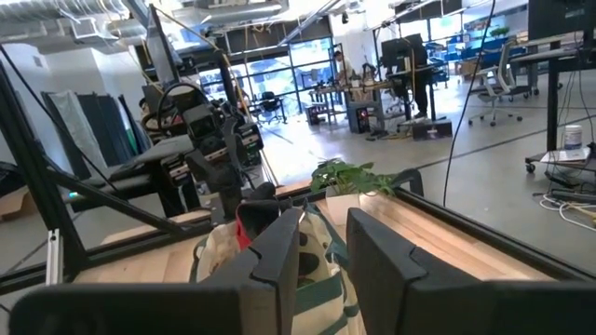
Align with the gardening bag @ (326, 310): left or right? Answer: right
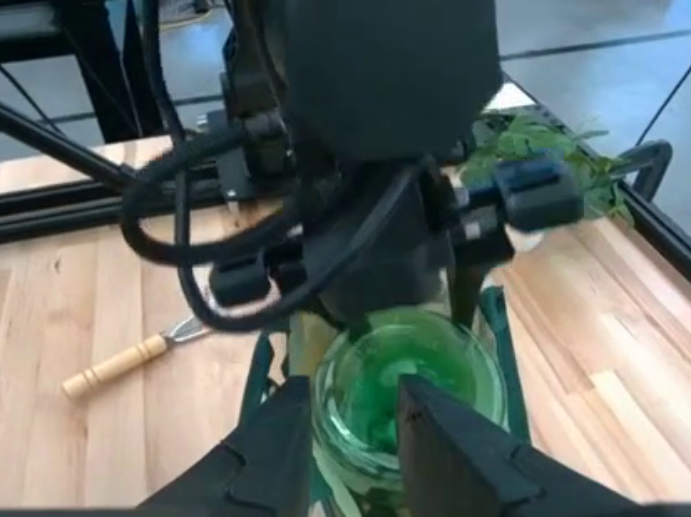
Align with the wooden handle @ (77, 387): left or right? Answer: left
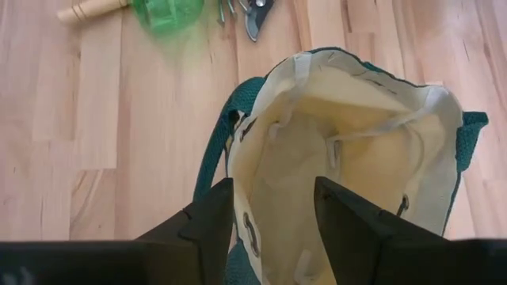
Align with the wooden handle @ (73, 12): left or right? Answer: left
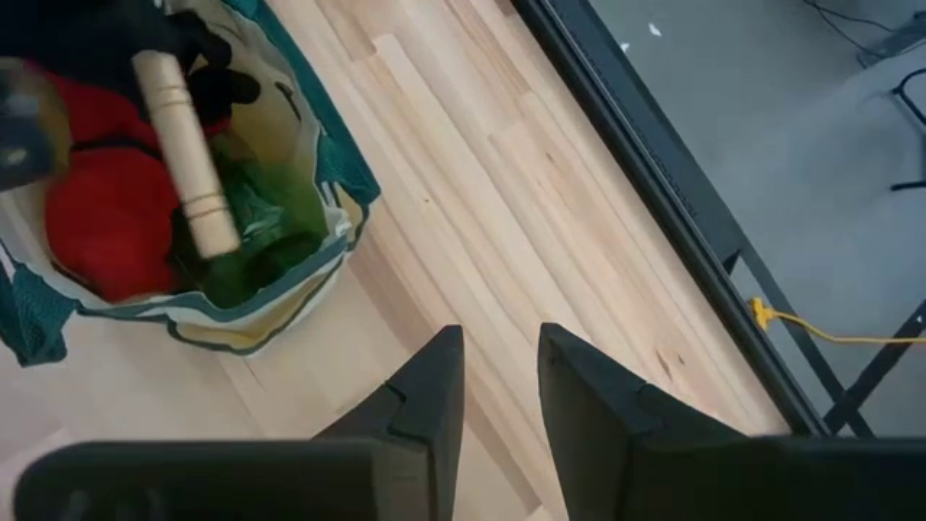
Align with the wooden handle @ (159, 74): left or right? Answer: left
